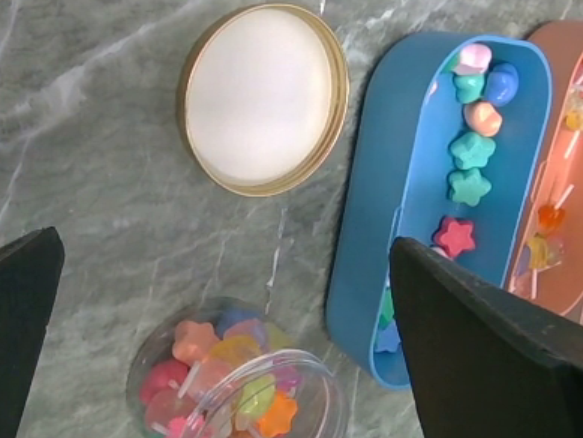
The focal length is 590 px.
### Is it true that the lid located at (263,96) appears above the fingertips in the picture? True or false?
True.

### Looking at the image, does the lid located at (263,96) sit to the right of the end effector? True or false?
True.

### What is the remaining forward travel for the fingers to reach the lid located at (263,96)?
Roughly 114 millimetres ahead of the tips.

